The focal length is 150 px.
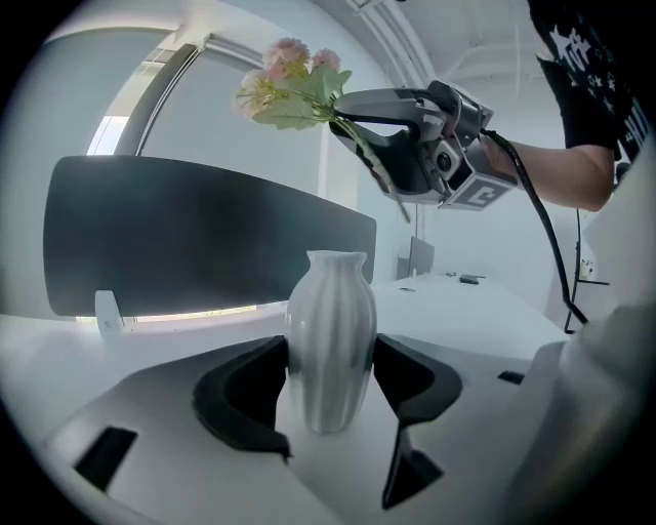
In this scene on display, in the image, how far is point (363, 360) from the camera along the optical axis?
0.074m

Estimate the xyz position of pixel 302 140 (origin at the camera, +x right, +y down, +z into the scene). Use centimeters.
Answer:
(-11.5, -54.5, 58.7)

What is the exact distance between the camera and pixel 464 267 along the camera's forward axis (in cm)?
128.1

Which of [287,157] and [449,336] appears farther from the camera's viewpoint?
[287,157]

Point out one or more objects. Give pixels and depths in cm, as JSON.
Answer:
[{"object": "white ribbed vase", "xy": [328, 308], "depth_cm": 7.1}]

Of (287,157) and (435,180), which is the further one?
(287,157)

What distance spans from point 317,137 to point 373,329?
86.3cm

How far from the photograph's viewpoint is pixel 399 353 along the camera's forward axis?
63 millimetres

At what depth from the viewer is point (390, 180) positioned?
14.1cm

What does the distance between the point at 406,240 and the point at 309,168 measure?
855 mm

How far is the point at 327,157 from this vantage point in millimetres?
666

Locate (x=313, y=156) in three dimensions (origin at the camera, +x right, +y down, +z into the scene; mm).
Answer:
(-72, -493, 638)

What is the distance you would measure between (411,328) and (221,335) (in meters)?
0.304

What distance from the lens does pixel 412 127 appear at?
0.369ft

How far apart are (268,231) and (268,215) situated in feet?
0.092

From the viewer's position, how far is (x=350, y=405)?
7.1 centimetres

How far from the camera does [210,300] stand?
0.208 meters

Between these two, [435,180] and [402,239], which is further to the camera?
[402,239]
